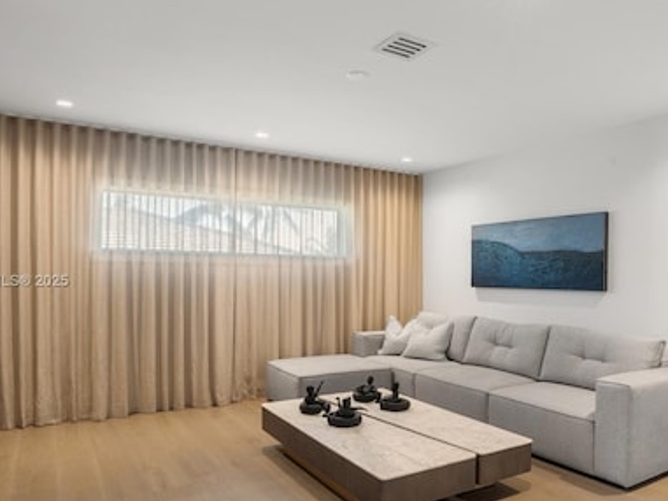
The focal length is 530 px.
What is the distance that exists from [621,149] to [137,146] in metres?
4.01

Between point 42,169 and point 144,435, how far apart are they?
7.29 ft

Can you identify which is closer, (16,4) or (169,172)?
(16,4)

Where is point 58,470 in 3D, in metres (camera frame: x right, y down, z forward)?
(-1.66, 1.36, 3.40)

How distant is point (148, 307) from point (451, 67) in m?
3.22

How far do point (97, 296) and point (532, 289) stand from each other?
3739mm

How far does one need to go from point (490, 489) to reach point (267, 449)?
1.57m

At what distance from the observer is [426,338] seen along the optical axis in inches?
198

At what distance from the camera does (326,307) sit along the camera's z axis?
557 centimetres

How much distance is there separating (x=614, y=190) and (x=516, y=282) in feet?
4.04

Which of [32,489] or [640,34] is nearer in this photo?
[640,34]

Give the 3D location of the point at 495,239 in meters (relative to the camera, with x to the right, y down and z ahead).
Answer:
(1.61, -0.11, 5.04)

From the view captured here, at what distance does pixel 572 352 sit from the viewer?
383 cm

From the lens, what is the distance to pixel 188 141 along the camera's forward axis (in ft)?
16.3

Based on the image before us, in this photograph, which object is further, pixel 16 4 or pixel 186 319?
pixel 186 319

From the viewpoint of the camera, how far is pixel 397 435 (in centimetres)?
284

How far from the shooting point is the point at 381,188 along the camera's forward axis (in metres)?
5.96

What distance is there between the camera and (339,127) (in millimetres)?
4335

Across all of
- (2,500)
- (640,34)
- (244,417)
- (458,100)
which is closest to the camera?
(640,34)

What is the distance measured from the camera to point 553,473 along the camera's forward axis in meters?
3.04

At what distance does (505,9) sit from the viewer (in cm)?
234

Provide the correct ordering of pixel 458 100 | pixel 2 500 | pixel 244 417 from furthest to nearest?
pixel 244 417, pixel 458 100, pixel 2 500

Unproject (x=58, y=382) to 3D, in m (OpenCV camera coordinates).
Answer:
(-2.14, 1.06, 4.45)
